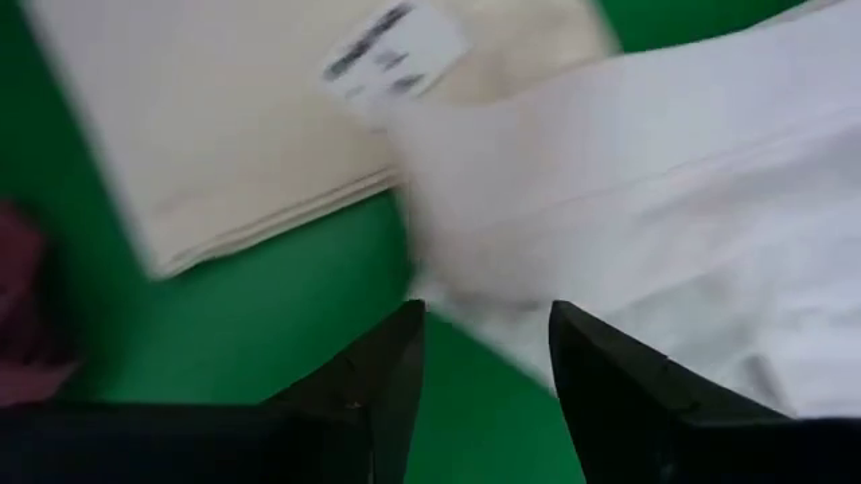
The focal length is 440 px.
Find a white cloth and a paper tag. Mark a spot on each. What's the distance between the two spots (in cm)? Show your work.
White cloth: at (638, 192), depth ~ 15.5 cm
Paper tag: at (393, 59), depth ~ 14.9 cm
Gap across the image ~ 9.8 cm
Depth gap = 15.5 - 14.9 = 0.6 cm
Total distance = sqrt(gap across the image**2 + depth gap**2) = sqrt(9.8**2 + 0.6**2) = 9.8 cm
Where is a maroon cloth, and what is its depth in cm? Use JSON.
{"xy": [36, 363], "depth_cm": 11.7}
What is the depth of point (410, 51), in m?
0.150
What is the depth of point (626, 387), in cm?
6.8
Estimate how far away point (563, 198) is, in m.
0.150
